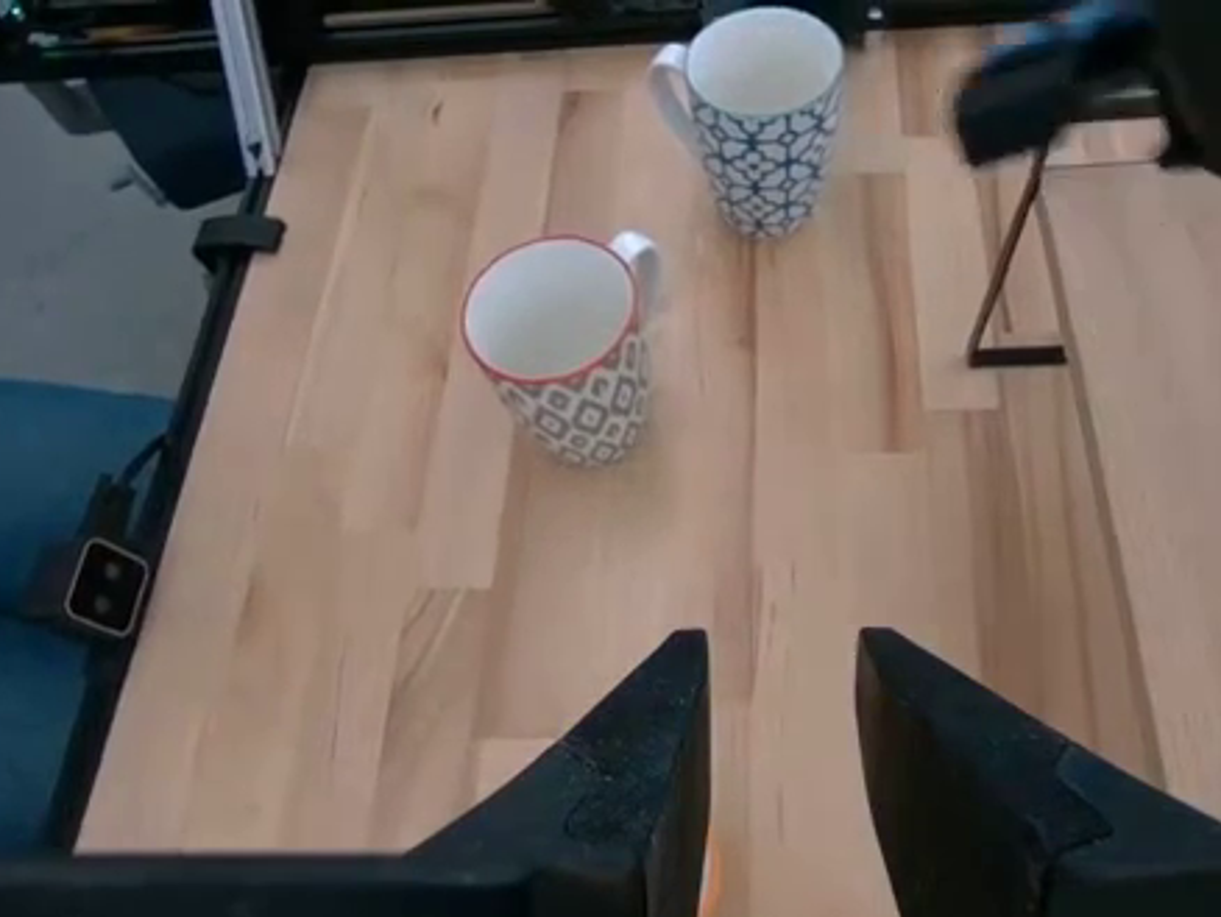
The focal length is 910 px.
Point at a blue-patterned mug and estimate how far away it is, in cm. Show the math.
Pixel: (759, 68)
Edges: (700, 156), (841, 71)
Span in pixels = sqrt((841 - 700)^2 + (156 - 71)^2) = 165 px
Actual span ≈ 8.8 cm
Depth = focal length * actual span / span in pixels = 910 * 8.8 / 165 = 48.5 cm
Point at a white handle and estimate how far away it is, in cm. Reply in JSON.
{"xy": [667, 79], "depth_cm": 50.5}
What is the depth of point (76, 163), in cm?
184.7
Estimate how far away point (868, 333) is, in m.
0.53
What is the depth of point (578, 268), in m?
0.44
